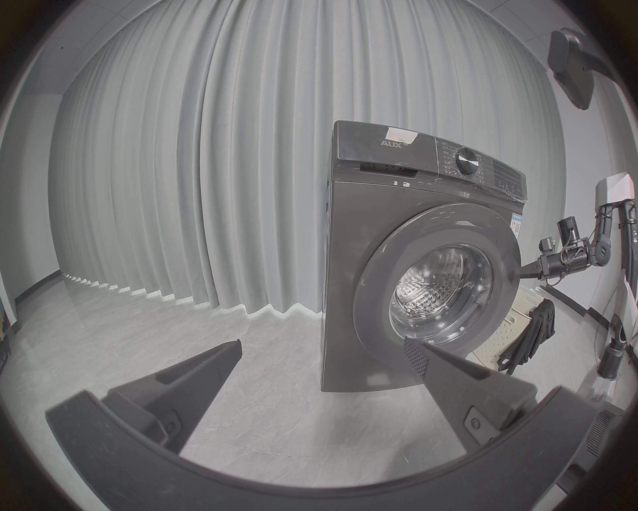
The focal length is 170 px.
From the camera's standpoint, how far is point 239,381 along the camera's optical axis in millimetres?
573

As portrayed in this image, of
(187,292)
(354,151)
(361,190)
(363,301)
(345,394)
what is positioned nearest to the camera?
(354,151)

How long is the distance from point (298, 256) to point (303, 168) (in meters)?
0.456

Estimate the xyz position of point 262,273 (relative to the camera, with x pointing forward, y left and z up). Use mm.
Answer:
(988, 330, -112)

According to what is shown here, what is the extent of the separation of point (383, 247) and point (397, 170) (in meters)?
0.157

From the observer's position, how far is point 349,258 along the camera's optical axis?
37.0 cm

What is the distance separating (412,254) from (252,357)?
2.583 feet

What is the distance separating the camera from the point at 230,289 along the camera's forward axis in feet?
3.234

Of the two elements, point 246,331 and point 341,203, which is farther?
point 246,331

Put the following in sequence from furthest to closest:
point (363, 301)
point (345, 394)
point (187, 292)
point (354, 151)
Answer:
point (187, 292) → point (345, 394) → point (363, 301) → point (354, 151)

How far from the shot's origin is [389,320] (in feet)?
1.322

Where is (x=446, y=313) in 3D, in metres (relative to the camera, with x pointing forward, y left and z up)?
(0.463, -0.411, -0.188)

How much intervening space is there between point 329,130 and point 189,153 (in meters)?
0.737

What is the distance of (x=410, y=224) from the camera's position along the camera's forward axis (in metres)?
0.309

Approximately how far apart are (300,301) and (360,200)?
843mm

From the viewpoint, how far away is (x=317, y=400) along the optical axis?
53.0 cm

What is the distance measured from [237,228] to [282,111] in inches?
24.50

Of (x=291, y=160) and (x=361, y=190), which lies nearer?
(x=361, y=190)

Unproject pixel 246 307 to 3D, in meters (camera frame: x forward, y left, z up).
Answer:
(0.993, 0.443, -0.326)

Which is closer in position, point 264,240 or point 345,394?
point 345,394

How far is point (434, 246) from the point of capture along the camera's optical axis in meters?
0.334

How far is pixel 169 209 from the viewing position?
80.8 cm

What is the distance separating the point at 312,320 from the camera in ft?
3.225
